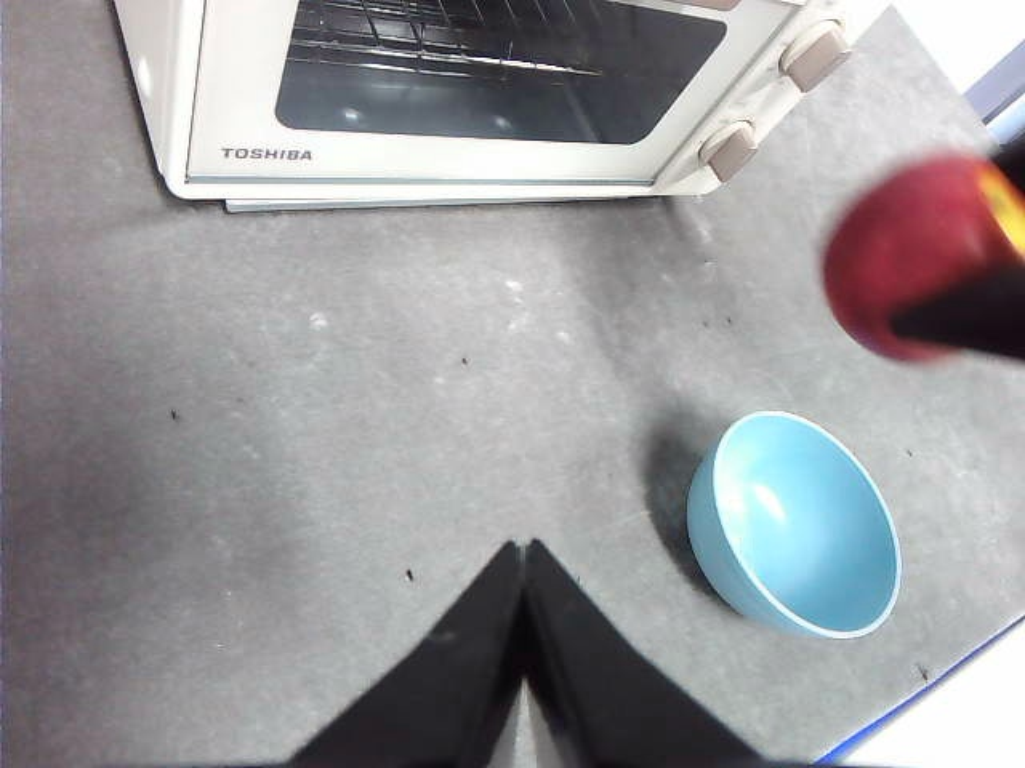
**If the blue strip is the target, which direction of camera turn would worsen the aim, left or right? Answer in JSON.**
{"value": "left"}

**Using a heat-style depth colormap where near is light and far is dark, would the blue strip or the held apple be the lighter patch? Answer the blue strip or the held apple. Answer in JSON.**
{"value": "the held apple"}

**With +z pointing forward from the camera, does the held apple have the lesser z coordinate compared with the blue strip? Answer in JSON.**
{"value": "yes"}

